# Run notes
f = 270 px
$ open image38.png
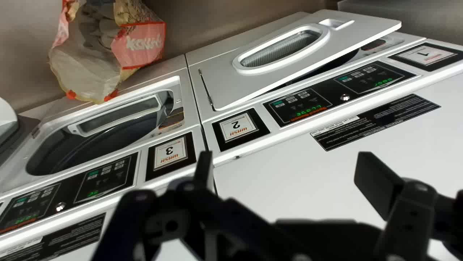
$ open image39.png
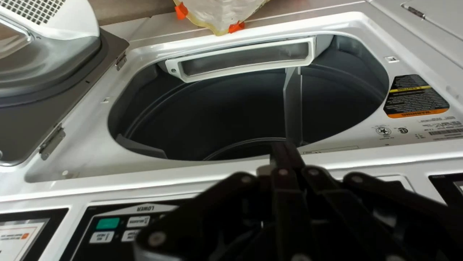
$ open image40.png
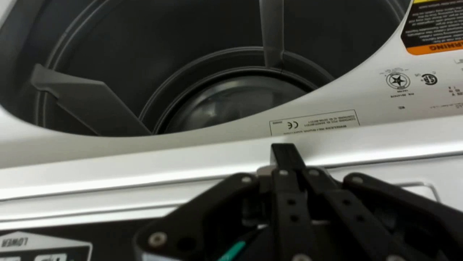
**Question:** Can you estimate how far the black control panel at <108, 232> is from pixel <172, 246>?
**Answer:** Approx. 11.6 cm.

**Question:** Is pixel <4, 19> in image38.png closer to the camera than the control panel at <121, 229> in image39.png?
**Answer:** No.

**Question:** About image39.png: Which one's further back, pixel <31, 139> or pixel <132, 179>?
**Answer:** Pixel <31, 139>.

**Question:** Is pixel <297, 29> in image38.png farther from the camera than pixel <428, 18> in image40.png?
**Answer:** Yes.

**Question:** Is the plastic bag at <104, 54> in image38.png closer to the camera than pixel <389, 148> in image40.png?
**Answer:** No.

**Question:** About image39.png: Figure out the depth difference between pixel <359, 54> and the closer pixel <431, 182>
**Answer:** Approx. 34.1 cm.

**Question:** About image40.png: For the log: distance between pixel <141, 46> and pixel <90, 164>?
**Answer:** Approx. 63.3 cm.

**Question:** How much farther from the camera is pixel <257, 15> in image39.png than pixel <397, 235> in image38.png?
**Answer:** 70.3 cm.

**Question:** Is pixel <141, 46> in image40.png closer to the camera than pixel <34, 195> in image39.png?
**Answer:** No.

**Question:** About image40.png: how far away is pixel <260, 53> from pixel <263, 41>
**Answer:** Approx. 13.9 cm.

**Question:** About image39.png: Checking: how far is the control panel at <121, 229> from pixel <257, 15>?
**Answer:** Approx. 69.7 cm.

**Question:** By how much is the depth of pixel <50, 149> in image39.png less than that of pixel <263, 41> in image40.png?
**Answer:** 37.3 cm.

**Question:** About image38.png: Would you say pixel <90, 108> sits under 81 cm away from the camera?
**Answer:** No.

